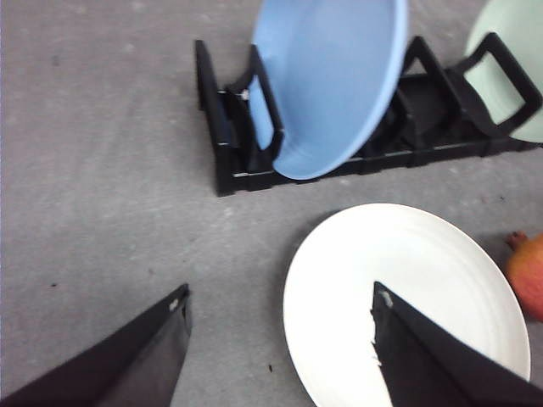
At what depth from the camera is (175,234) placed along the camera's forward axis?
13.52 inches

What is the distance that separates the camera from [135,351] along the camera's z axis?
8.4cm

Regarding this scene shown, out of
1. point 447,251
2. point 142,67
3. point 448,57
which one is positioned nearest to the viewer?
point 447,251

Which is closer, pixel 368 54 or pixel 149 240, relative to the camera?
pixel 368 54

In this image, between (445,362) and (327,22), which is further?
(327,22)

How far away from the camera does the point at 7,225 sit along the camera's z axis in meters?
0.33

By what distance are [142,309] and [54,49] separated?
1.030 ft

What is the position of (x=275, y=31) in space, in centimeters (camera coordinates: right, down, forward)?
(-0.7, -17.1, 38.7)

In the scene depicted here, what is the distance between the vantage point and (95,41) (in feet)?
1.45

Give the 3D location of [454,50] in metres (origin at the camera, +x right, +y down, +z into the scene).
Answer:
(0.235, -0.209, 0.531)

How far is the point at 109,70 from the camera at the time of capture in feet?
1.39

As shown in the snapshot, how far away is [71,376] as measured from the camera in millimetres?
75

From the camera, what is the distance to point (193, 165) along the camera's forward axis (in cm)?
38.1

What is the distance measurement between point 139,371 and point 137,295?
0.25m

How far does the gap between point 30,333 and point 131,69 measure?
0.28 m

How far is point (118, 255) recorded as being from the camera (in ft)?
1.07

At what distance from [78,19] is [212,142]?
241mm

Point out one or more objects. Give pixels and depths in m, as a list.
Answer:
- pomegranate (528, 272): 0.328 m
- white plate (406, 288): 0.349 m
